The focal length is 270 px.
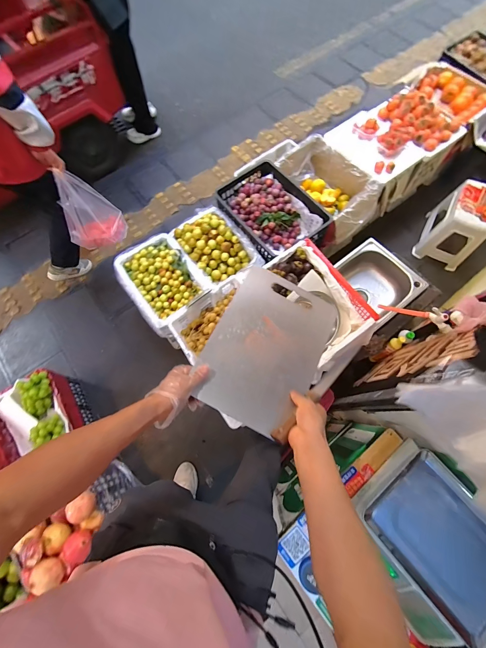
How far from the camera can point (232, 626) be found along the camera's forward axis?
0.426 meters

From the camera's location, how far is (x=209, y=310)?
46.02 inches

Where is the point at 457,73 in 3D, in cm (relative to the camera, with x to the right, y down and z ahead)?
(133.8, -156.6, 170.9)

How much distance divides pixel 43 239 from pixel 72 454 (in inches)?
83.62

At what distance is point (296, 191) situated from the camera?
1.384 m

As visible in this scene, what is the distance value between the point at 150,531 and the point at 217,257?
109.9 cm

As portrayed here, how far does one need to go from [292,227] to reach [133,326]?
1132 mm

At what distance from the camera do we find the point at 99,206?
4.412ft

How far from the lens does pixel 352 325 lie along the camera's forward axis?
1.091 metres

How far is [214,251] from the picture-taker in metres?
1.328

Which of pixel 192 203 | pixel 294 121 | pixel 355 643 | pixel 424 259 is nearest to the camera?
pixel 355 643

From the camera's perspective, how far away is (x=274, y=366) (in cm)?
60.2

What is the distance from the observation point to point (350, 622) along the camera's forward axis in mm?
315

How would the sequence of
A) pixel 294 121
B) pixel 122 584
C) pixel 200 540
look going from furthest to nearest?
pixel 294 121, pixel 200 540, pixel 122 584

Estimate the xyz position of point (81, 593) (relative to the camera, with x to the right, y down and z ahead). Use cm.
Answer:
(-20.8, 34.8, 35.3)

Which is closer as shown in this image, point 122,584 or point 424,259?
point 122,584

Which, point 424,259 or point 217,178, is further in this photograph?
point 217,178

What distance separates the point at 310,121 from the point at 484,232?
160.2 centimetres

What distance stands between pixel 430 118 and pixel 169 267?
1.619 metres

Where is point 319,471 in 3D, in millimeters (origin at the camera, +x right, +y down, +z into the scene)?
(122, 235, 437)

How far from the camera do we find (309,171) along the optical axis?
1.605 metres

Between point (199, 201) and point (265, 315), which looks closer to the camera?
point (265, 315)

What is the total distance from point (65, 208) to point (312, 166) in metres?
1.319
